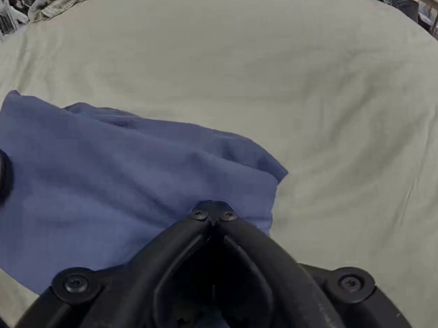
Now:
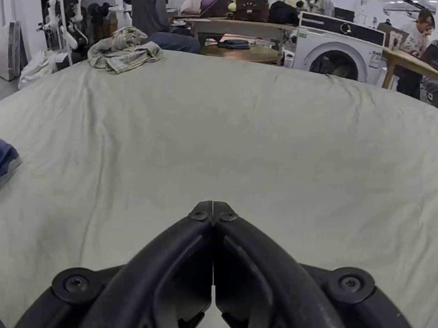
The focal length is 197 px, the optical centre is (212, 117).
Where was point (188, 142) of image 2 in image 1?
[87, 36]
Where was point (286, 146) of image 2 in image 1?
[176, 17]
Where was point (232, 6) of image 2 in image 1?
out of view
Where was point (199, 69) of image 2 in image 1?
out of view
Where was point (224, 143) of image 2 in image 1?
[116, 28]
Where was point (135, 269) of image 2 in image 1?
on the gripper
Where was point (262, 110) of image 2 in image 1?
[166, 1]
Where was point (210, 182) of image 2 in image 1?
[91, 54]
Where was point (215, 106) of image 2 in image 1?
[122, 10]
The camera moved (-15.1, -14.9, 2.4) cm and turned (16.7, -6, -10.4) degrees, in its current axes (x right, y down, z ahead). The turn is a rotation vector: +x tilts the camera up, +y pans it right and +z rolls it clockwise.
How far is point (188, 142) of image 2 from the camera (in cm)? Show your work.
Same point in image 1: (87, 36)
Lens distortion: too large to triangulate
Depth: about 37.5 cm
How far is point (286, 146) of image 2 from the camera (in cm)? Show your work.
Same point in image 1: (176, 17)
Lens distortion: too large to triangulate
Depth: about 36.7 cm
